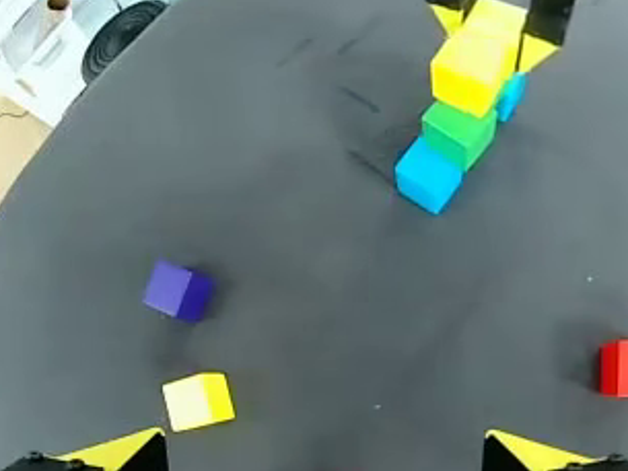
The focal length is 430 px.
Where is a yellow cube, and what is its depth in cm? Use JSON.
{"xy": [200, 402], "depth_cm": 24.2}
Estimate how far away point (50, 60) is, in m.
1.141
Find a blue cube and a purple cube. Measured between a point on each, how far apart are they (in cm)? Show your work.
Blue cube: at (429, 177), depth ≈ 23.6 cm
Purple cube: at (176, 291), depth ≈ 26.3 cm
Difference across the image ≈ 16.6 cm
Depth difference = 26.3 - 23.6 = 2.7 cm
Straight-line distance = sqrt(difference across the image^2 + depth difference^2) = sqrt(16.6^2 + 2.7^2) = 16.8 cm
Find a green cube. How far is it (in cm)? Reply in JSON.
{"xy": [456, 134], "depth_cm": 20.8}
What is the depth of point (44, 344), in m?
0.323
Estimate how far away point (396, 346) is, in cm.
25.0
